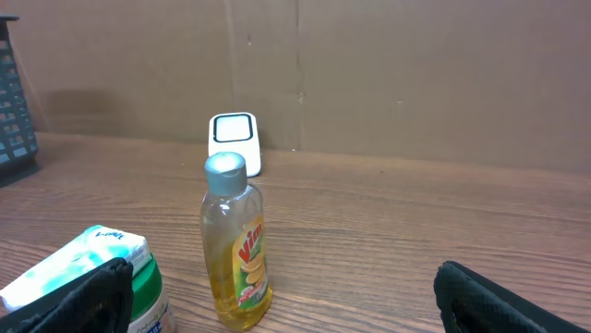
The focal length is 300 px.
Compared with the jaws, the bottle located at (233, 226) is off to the left.
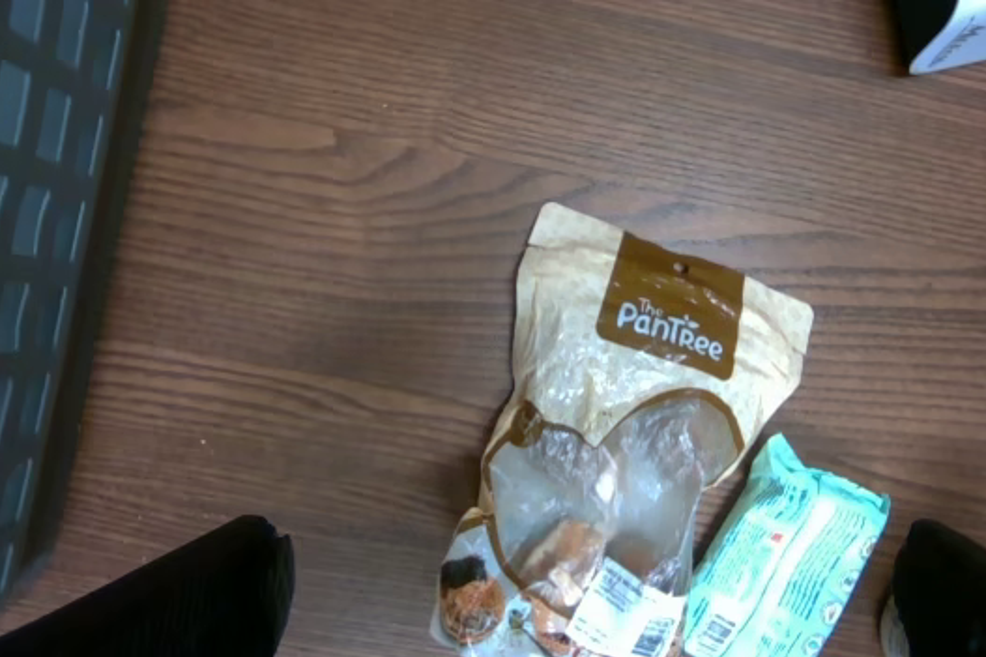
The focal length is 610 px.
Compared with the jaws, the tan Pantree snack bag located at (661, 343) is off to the right.
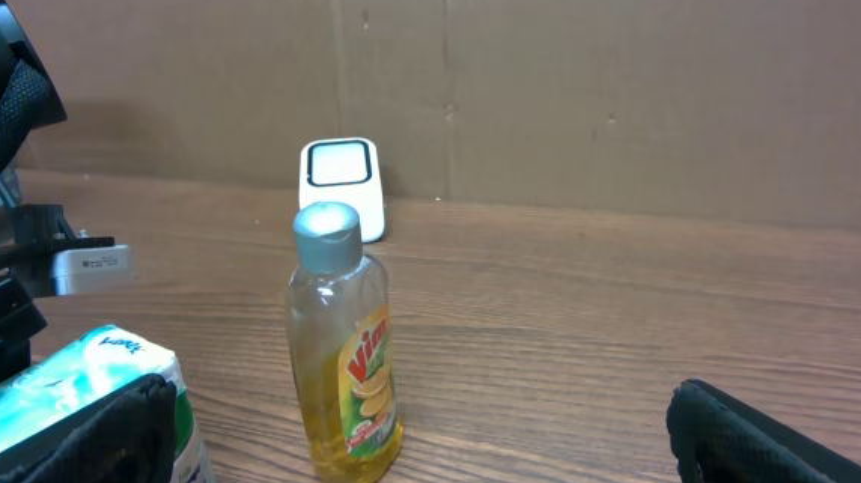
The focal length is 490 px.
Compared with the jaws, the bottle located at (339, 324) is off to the left.
